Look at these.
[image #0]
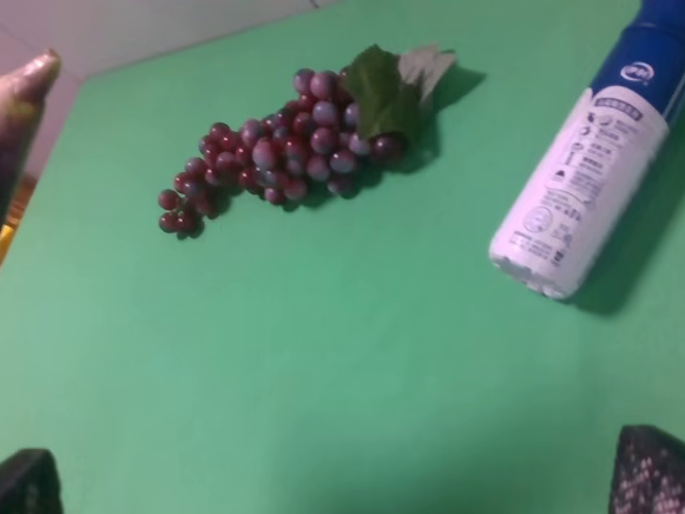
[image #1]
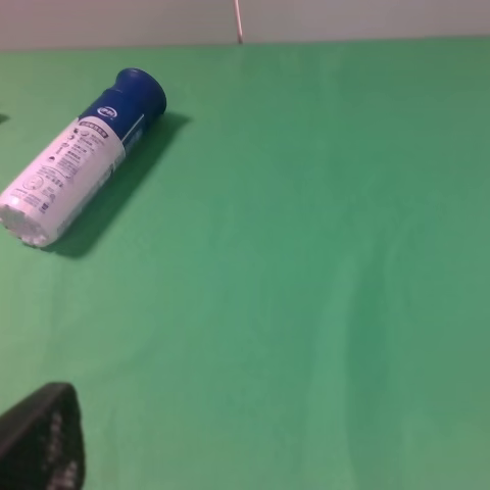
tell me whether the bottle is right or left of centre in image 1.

left

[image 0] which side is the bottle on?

right

